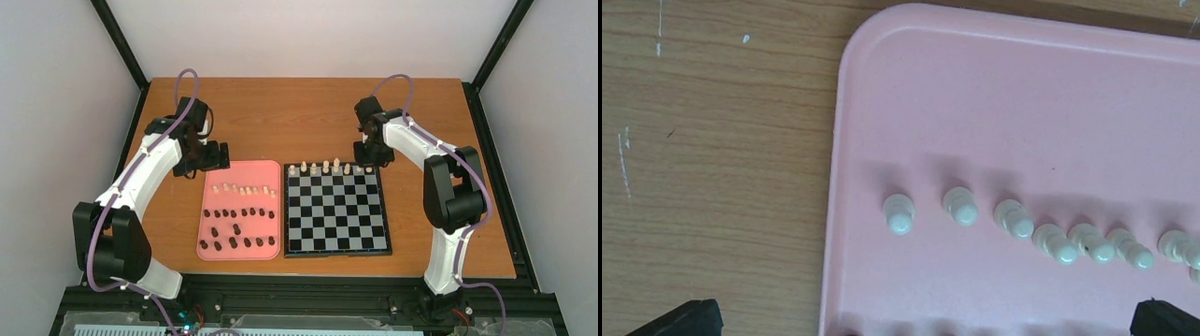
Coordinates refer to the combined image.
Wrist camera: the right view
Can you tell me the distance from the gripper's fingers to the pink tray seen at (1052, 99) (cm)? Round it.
approx 15 cm
